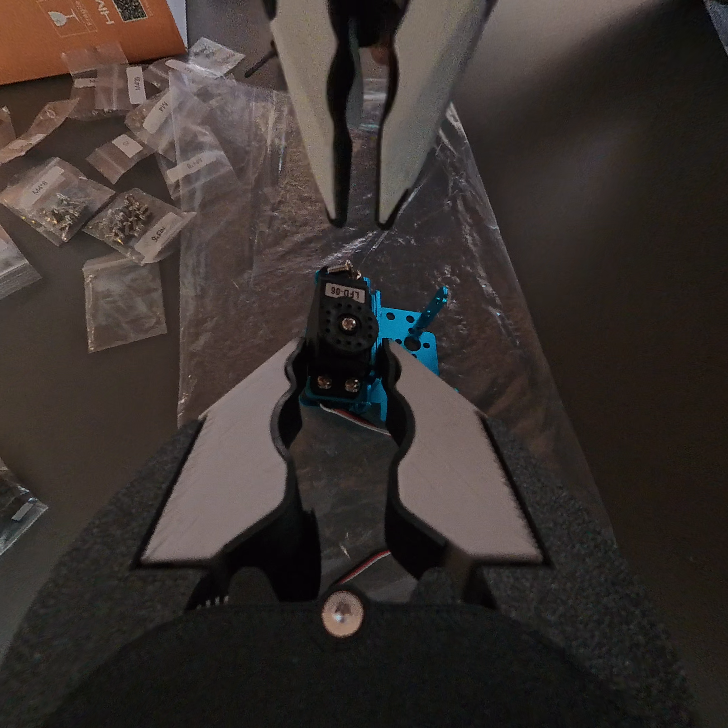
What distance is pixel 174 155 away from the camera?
223mm

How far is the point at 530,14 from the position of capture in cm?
27.6

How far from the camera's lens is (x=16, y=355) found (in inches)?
7.01

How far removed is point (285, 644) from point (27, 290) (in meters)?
0.239

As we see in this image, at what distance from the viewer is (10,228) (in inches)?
8.18

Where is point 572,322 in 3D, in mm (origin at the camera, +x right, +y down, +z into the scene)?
(102, -19, 186)

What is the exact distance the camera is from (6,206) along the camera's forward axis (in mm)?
213

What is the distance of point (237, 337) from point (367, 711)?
0.538 feet

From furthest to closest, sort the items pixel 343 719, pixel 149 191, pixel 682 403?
pixel 149 191
pixel 682 403
pixel 343 719

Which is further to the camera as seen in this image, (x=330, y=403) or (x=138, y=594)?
(x=330, y=403)

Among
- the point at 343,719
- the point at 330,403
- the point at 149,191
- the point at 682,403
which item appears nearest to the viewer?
the point at 343,719

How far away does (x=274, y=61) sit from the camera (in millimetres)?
259

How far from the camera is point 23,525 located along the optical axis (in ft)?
0.485

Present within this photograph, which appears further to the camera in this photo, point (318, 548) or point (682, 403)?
point (682, 403)

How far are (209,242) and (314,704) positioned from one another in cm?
21.0

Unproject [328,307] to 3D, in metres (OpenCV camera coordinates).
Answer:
(-0.013, -0.019, 0.126)

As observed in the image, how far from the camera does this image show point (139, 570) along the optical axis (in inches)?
2.26

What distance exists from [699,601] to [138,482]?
0.199 metres

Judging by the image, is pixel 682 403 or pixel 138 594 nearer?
pixel 138 594

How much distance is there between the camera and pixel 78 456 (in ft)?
0.525

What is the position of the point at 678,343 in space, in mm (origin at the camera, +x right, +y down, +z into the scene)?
(148, -9, 182)

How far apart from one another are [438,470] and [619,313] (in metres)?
0.161
